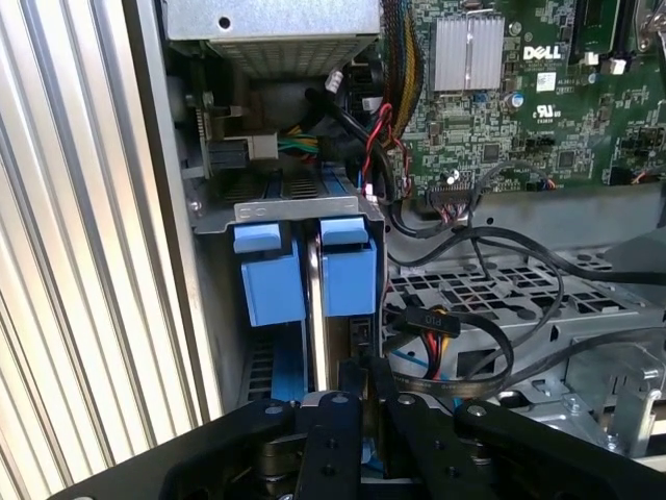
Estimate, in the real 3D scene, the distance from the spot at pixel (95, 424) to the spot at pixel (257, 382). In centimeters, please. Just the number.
22.1

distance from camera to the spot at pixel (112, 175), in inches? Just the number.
11.6

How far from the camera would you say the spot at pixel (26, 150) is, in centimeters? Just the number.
28.2

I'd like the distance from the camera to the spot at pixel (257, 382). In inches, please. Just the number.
9.4

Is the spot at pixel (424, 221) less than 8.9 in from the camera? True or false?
false

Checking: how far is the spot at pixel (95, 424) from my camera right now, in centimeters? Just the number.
36.0

